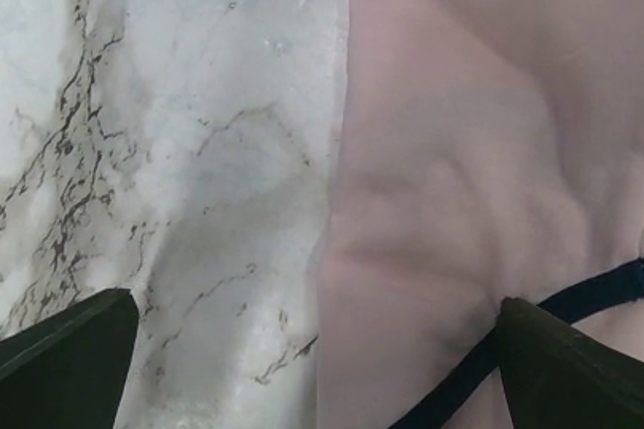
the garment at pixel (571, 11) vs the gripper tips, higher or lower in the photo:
Higher
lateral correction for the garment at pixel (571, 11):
Right
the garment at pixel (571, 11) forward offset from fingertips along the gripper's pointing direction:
3.9 centimetres
